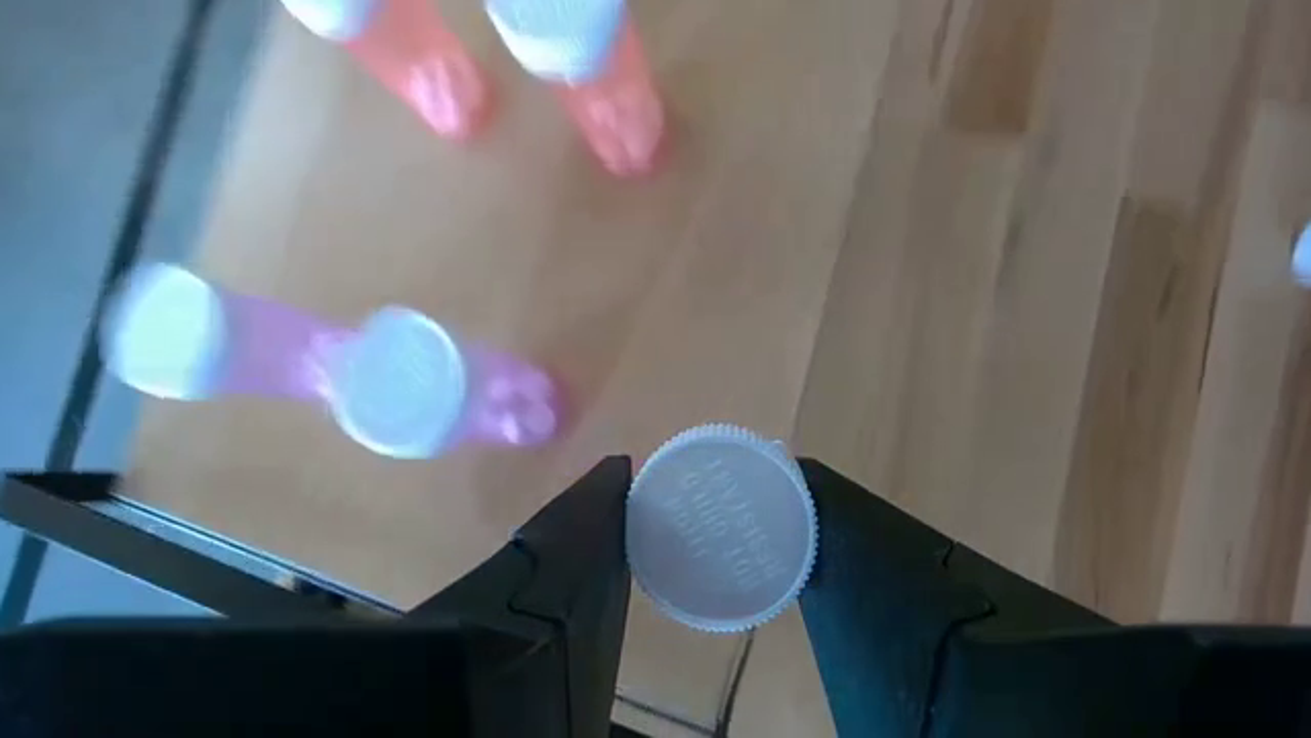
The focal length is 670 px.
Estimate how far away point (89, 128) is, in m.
1.43
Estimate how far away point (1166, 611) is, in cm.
26.9
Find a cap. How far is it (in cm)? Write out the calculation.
Pixel: (722, 542)
Opposite edges: (721, 425), (721, 630)
Size in pixels = 630 − 425 = 205 px
Actual size ≈ 2.7 cm
Distance = focal length × actual size / size in pixels = 670 × 2.7 / 205 = 8.8 cm
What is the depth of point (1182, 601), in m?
0.27
